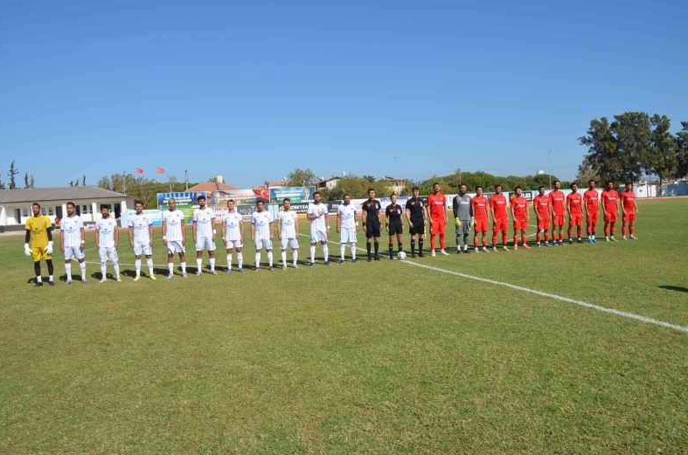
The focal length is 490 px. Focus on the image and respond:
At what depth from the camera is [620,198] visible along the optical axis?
55.9 ft

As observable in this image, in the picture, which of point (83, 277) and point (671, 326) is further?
point (83, 277)

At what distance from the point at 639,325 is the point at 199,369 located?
5.40m

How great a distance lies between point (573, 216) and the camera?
1674 cm

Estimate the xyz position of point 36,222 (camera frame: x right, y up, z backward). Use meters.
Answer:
(-7.89, 0.13, -12.55)

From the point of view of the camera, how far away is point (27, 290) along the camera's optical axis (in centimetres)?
1171

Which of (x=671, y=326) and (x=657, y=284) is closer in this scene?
(x=671, y=326)

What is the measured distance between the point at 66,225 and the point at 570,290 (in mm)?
11754

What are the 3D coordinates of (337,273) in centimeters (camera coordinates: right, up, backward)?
(-15, -113, -1195)

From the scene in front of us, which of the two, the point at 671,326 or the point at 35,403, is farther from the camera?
the point at 671,326

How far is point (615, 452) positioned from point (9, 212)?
70723 millimetres

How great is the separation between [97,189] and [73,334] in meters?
66.4

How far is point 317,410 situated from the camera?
13.9 ft

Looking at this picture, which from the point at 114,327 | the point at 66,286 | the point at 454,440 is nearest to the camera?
the point at 454,440

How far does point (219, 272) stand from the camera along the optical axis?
13.2 metres

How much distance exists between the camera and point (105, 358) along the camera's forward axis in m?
5.98

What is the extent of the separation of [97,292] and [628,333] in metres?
10.2

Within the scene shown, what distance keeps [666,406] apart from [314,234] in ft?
35.4

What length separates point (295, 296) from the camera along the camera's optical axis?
367 inches

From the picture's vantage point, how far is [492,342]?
5785 millimetres

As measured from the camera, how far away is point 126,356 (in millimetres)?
6024

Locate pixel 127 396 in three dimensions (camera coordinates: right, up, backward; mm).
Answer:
(-2106, -1648, -4757)

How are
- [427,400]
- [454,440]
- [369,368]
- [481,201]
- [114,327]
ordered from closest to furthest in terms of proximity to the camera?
[454,440] < [427,400] < [369,368] < [114,327] < [481,201]
